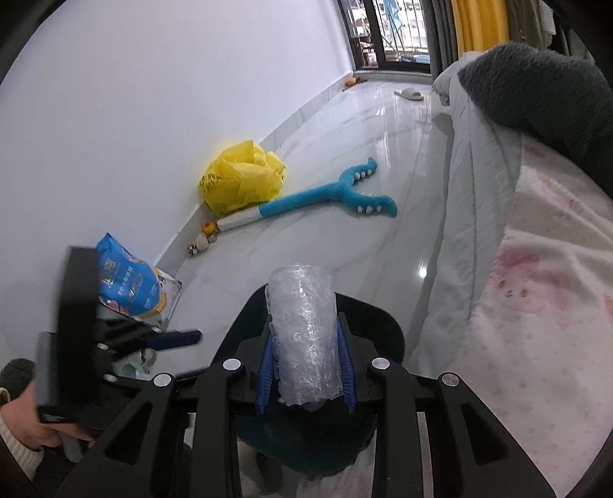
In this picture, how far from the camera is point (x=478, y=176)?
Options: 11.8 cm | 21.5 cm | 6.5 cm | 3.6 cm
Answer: 21.5 cm
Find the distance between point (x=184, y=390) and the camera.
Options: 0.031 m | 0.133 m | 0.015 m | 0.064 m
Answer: 0.064 m
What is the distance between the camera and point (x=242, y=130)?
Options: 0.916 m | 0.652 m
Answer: 0.916 m
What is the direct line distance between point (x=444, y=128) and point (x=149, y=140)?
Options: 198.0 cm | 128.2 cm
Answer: 128.2 cm
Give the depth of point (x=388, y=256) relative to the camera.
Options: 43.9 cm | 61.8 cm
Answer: 61.8 cm
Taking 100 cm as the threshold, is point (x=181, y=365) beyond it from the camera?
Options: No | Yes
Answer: No
